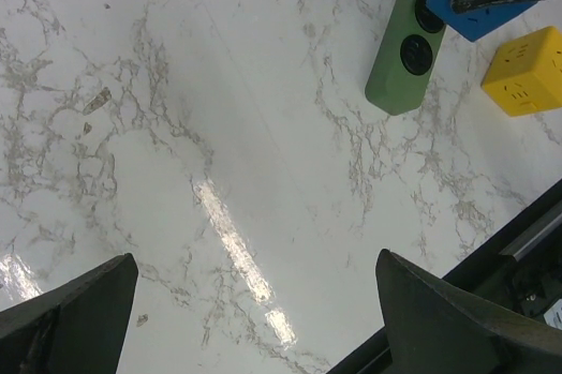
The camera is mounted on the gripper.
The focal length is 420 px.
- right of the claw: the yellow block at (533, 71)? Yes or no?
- yes
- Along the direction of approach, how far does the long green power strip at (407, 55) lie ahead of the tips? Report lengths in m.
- Around 0.269 m forward.
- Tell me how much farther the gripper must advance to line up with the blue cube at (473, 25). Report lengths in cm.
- 25.6 cm from the fingertips.
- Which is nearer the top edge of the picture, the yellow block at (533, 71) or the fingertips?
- The yellow block at (533, 71) is closer to the top edge than the fingertips.
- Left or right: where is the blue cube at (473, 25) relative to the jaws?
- right
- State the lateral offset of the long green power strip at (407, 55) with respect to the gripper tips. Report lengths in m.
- Just about 0.136 m right.
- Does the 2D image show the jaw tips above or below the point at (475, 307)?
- The jaw tips appear above the point at (475, 307) in the 2D image.
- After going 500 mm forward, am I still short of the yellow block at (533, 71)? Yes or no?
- no
